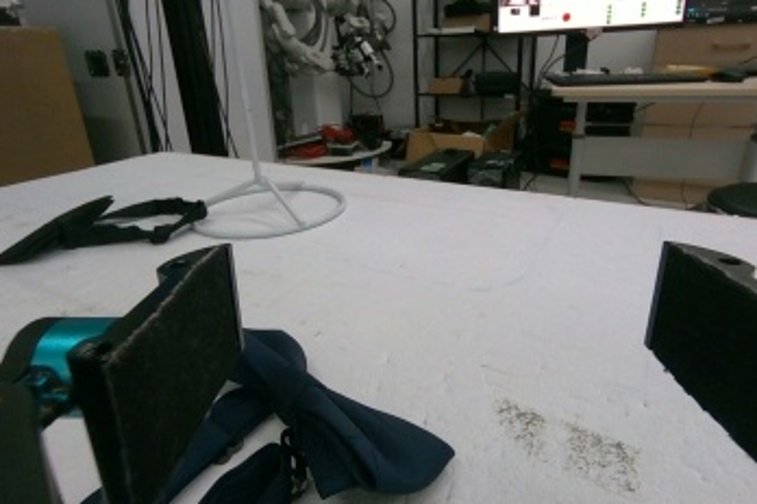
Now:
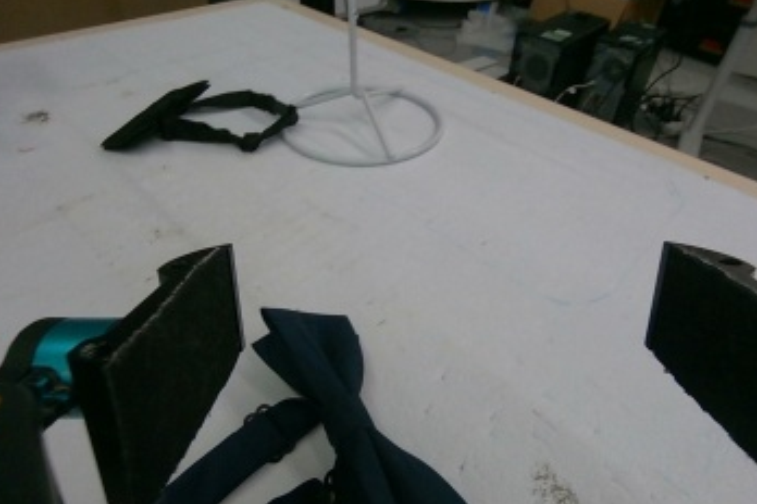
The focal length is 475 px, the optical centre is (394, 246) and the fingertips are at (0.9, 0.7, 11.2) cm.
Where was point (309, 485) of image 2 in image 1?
[267, 449]
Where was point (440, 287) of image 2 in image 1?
[369, 300]
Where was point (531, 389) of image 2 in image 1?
[475, 351]
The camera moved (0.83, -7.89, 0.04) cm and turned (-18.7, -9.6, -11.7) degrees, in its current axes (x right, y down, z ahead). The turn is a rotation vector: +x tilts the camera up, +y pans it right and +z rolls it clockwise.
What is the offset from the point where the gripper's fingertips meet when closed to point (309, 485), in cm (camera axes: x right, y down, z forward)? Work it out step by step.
Same point in image 1: (267, 449)
Lens distortion: small
Without the rotation = (267, 449) rotated by (18.7, 9.6, 11.7) degrees = (336, 261)
Parallax in y = 261 - 485 = -224 px
Pixels from centre = 261 - 246 = 15 px
Depth = (focal length * move down - pixels from centre * move ahead) / parallax = (475 * (-7.89) - 15 * 0.04) / (-224) = (-3747.75 - 0.6) / (-224) = -3748.35 / (-224) = 16.7 cm
Right of the camera = (x - centre x) * depth / focal length = (309 - 394) * 16.7 / 475 = -3.0 cm
Down from the camera = (y - centre y) * depth / focal length = (485 - 246) * 16.7 / 475 = 8.4 cm
From the fingertips = (right, down, depth) - fingertips = (-3.0, 8.4, 16.7) - (0.9, 0.7, 11.2) = (-3.9, 7.7, 5.5) cm
Would the fingertips close on that exact spot? no
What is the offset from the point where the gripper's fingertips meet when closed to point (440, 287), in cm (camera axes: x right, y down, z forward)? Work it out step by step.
Same point in image 1: (369, 300)
Lens distortion: small
Without the rotation = (369, 300) rotated by (18.7, 9.6, 11.7) degrees = (455, 146)
Parallax in y = 146 - 287 = -141 px
Pixels from centre = 146 - 246 = -100 px
Depth = (focal length * move down - pixels from centre * move ahead) / parallax = (475 * (-7.89) - (-100) * 0.04) / (-141) = (-3747.75 - (-4)) / (-141) = -3743.75 / (-141) = 26.6 cm
Right of the camera = (x - centre x) * depth / focal length = (440 - 394) * 26.6 / 475 = 2.6 cm
Down from the camera = (y - centre y) * depth / focal length = (287 - 246) * 26.6 / 475 = 2.3 cm
From the fingertips = (right, down, depth) - fingertips = (2.6, 2.3, 26.6) - (0.9, 0.7, 11.2) = (1.7, 1.6, 15.4) cm
Would the fingertips close on that exact spot? no
